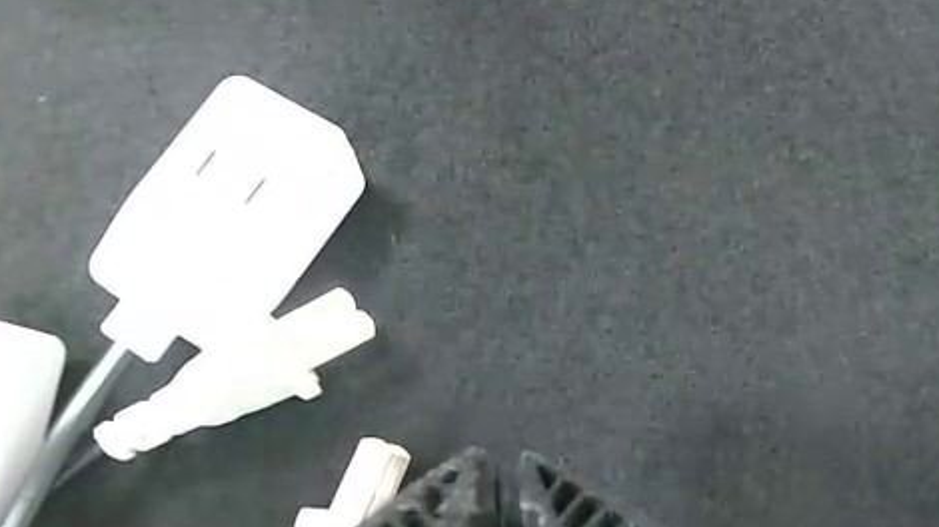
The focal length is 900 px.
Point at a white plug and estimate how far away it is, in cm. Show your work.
Position in the image: (260, 368)
Endpoints: (94, 436), (374, 324)
Size in the image = √((374 - 94)² + (436 - 324)²) = 302 px
True size ≈ 5.4 cm
Depth = focal length × true size / size in the image = 900 × 5.4 / 302 = 16.1 cm
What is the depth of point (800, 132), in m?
0.188
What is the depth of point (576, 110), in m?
0.191
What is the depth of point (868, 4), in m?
0.193
